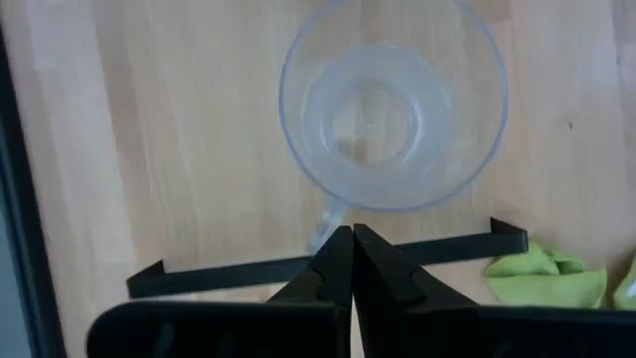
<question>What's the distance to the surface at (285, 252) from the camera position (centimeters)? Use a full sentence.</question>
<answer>From the lens, the surface at (285, 252) is about 34.0cm away.</answer>
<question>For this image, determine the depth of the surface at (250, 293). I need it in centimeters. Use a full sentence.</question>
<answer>The camera sees the surface at (250, 293) at a depth of 33.1cm.</answer>
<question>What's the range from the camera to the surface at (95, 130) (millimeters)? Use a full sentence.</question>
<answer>From the viewpoint of this photo, the surface at (95, 130) is 337mm away.</answer>
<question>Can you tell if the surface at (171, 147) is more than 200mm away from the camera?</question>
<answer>yep</answer>
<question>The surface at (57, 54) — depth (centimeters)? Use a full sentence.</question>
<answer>The surface at (57, 54) has a depth from the camera of 33.4cm.</answer>
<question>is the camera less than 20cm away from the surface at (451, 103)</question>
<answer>nope</answer>
